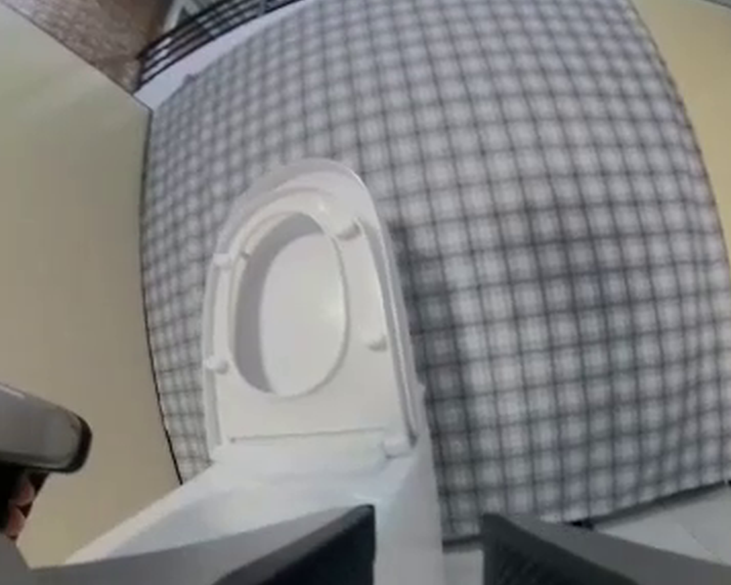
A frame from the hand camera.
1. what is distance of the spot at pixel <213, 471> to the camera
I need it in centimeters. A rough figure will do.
Estimated at 46 cm.
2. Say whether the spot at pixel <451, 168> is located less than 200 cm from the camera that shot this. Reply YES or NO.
YES
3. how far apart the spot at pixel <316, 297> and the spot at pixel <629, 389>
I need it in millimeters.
I get 747 mm.
